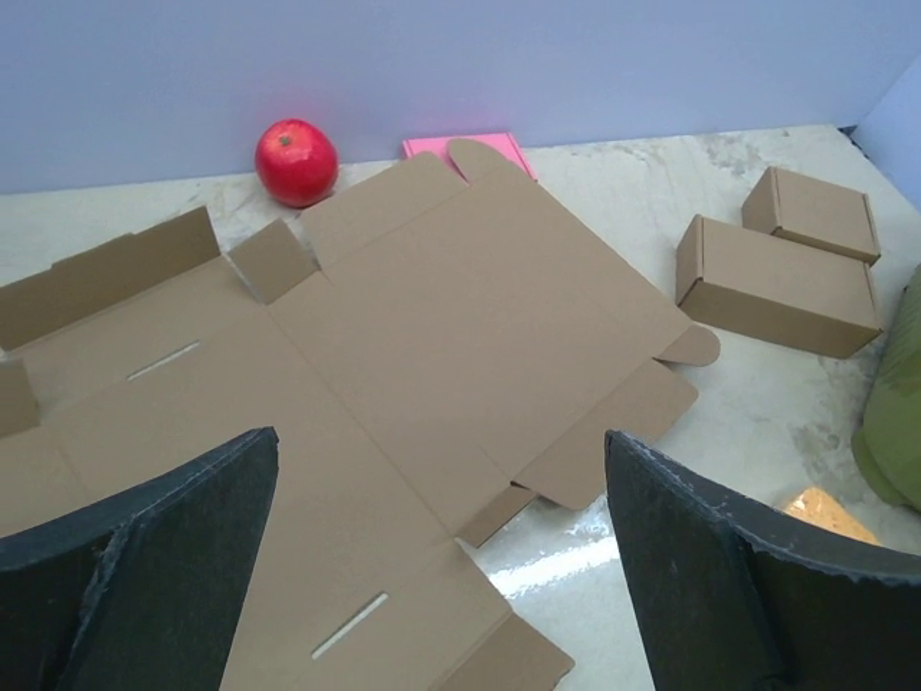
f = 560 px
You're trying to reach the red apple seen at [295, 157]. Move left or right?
left
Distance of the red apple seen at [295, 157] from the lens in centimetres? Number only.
51
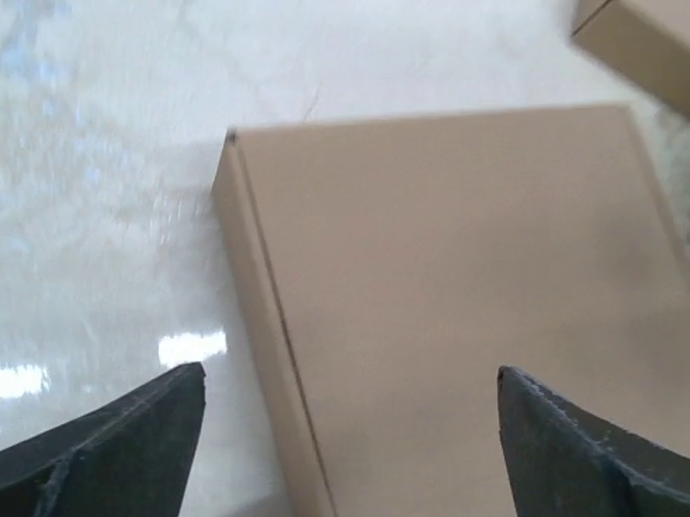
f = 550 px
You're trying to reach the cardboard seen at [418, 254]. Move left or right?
right
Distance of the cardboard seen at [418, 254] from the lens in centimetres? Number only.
26
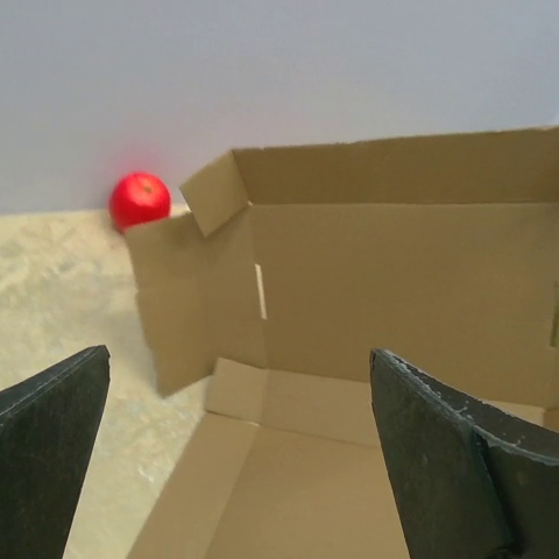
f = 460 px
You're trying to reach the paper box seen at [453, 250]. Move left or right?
right
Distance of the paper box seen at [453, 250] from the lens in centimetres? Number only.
37
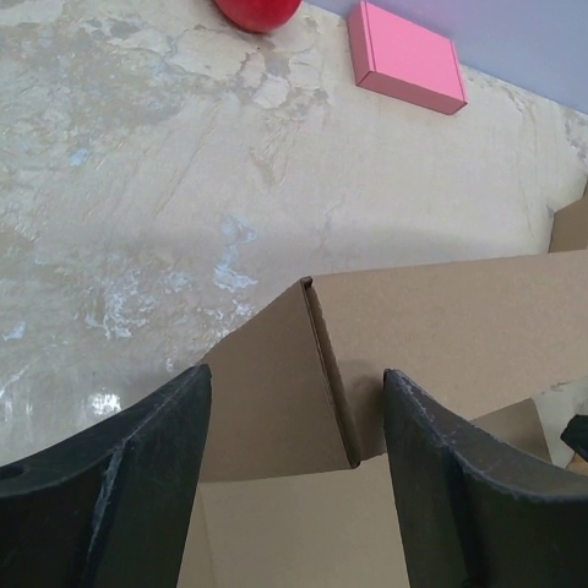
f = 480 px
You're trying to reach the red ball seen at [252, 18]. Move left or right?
left
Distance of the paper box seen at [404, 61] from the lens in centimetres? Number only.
47
